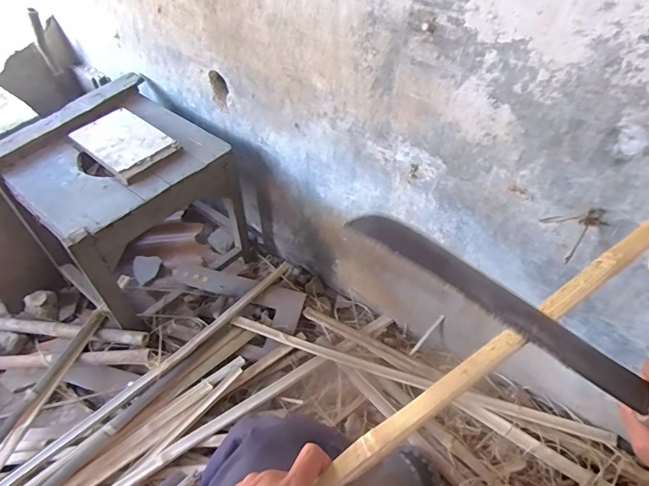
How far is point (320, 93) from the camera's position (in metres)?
0.818

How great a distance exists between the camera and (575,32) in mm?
504

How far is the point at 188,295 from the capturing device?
1195 mm

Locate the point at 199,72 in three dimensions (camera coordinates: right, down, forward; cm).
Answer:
(-29.5, -40.2, 101.8)

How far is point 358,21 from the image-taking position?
2.193ft

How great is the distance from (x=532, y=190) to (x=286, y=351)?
0.672 metres

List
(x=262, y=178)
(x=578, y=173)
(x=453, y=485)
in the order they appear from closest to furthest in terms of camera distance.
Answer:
1. (x=578, y=173)
2. (x=453, y=485)
3. (x=262, y=178)

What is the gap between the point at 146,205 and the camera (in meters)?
0.905

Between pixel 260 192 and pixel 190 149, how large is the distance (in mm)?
236

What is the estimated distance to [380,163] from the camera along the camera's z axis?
0.839m

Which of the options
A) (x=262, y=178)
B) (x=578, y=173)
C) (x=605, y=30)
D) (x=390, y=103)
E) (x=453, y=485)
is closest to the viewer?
(x=605, y=30)

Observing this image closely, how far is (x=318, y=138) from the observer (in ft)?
2.927

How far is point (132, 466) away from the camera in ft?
2.895

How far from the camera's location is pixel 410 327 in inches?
44.20

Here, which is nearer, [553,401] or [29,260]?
[553,401]

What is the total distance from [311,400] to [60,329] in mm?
673

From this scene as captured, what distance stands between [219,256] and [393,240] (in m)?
0.959

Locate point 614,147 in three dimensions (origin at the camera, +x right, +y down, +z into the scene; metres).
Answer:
(0.358, -0.118, 0.557)

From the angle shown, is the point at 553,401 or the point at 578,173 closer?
the point at 578,173

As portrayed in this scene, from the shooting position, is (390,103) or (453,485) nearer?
(390,103)

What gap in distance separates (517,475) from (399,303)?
0.423m

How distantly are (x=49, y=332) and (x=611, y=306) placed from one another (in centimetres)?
123.2

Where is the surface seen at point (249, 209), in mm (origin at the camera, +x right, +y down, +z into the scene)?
(-219, -99, 1258)
